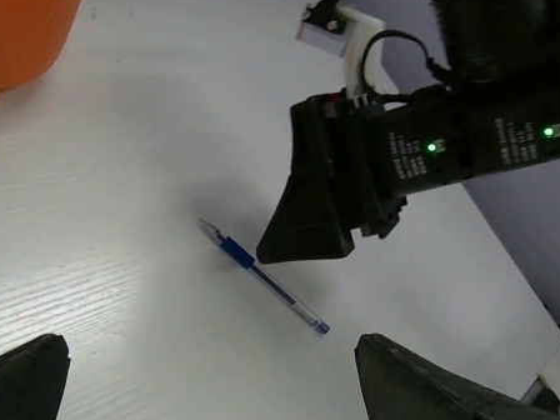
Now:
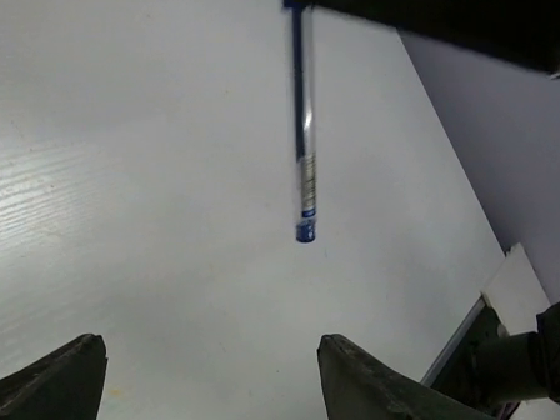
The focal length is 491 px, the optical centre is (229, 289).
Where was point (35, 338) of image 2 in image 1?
[102, 418]
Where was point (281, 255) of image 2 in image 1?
[318, 344]
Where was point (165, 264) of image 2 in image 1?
[211, 355]
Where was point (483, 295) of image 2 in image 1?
[539, 377]
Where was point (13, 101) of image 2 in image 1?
[90, 232]
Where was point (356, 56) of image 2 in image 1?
hidden
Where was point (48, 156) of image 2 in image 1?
[116, 272]
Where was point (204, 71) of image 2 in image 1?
[245, 192]
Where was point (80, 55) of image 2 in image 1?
[143, 191]
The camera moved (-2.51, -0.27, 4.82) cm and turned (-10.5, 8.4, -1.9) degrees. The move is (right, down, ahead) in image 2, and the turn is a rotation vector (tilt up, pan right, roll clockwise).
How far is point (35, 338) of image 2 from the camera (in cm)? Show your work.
Same point in image 1: (102, 418)
Lens distortion: small
Without the rotation = (102, 418) rotated by (10.5, -8.4, 1.9) degrees = (24, 324)
Parallax in y = 324 - 338 = -14 px
Pixels from centre = 324 - 289 = 35 px
Depth = (focal length * move down - pixels from centre * move ahead) / parallax = (491 * (-0.27) - 35 * 4.82) / (-14) = (-132.57 - 168.7) / (-14) = -301.27 / (-14) = 21.5 cm
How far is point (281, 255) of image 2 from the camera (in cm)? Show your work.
Same point in image 1: (318, 344)
Lens distortion: small
Without the rotation = (318, 344) rotated by (10.5, -8.4, 1.9) degrees = (244, 255)
Parallax in x = 244 - 281 = -37 px
Pixels from centre = 244 - 229 = 15 px
Depth = (focal length * move right - pixels from centre * move ahead) / parallax = (491 * (-2.51) - 15 * 4.82) / (-37) = (-1232.41 - 72.3) / (-37) = -1304.71 / (-37) = 35.3 cm
